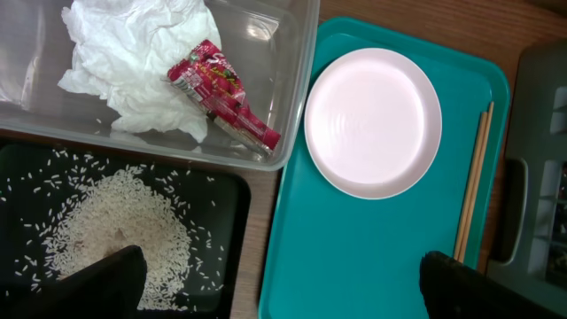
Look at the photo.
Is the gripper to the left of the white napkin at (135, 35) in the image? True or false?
False.
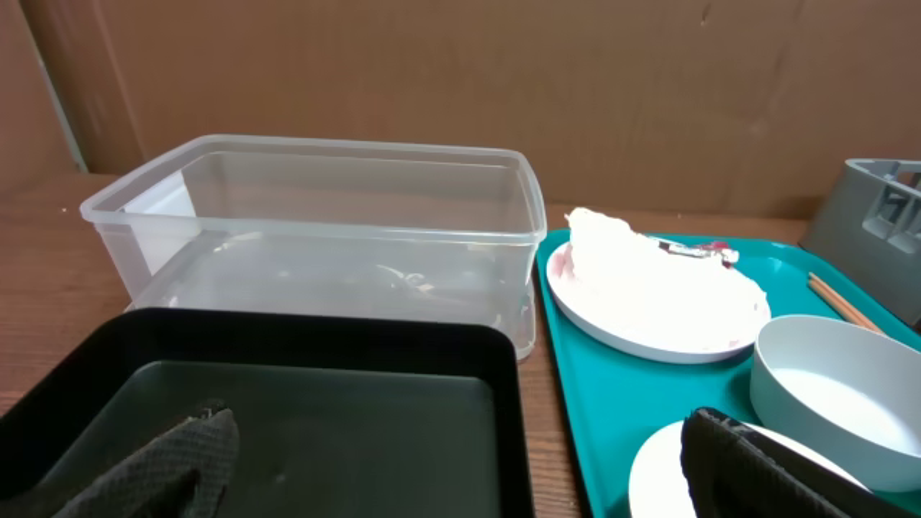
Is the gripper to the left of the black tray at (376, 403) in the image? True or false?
False.
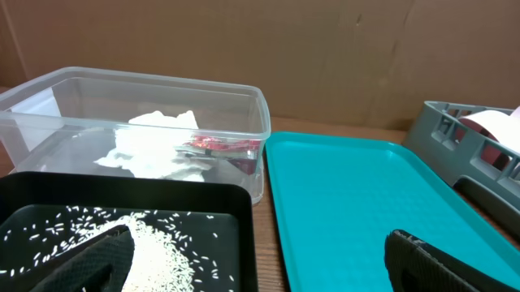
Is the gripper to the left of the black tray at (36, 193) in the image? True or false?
False.
